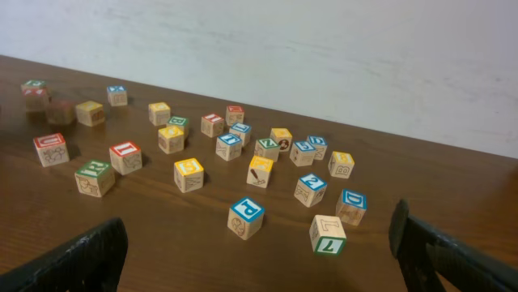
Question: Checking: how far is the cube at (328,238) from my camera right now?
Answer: Roughly 28.4 centimetres

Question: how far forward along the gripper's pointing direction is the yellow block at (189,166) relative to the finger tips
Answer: Roughly 22.9 centimetres

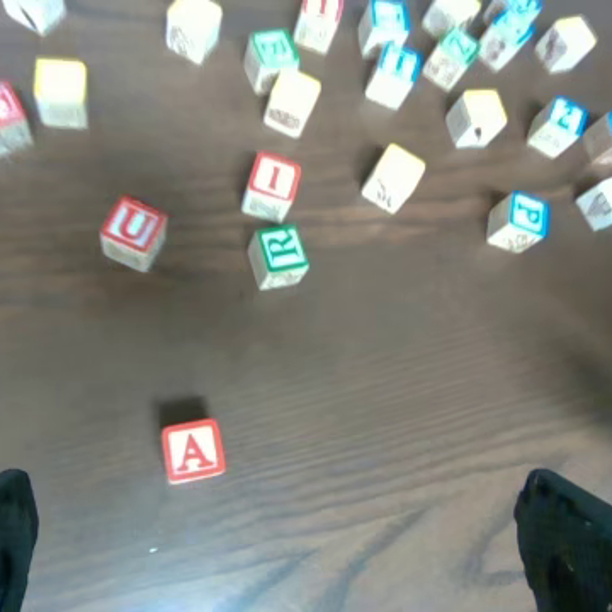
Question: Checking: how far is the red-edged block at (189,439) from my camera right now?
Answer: Roughly 30.1 centimetres

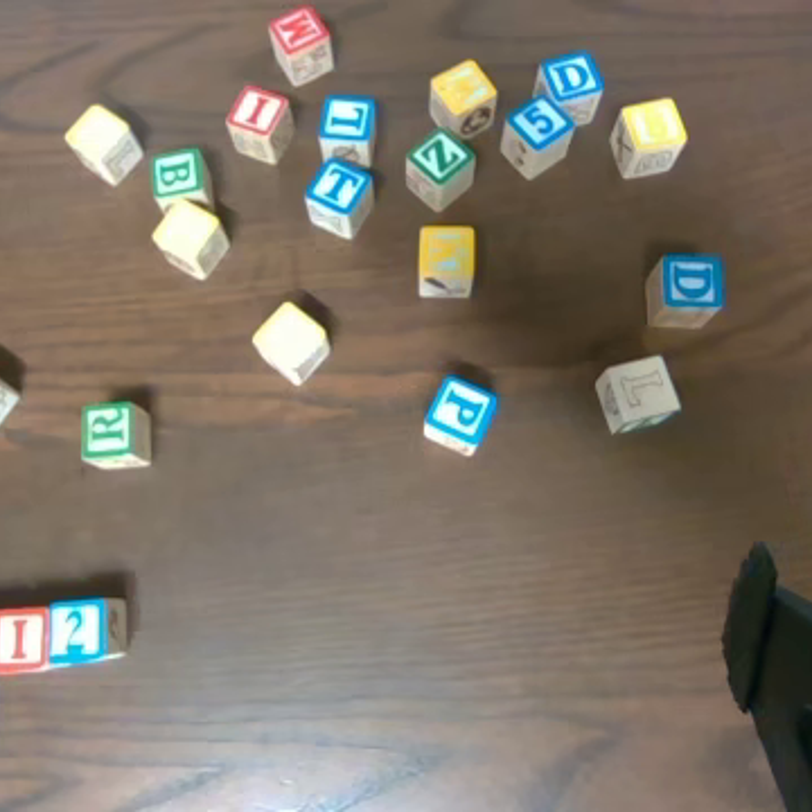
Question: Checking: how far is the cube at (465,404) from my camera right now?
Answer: Roughly 38.4 centimetres

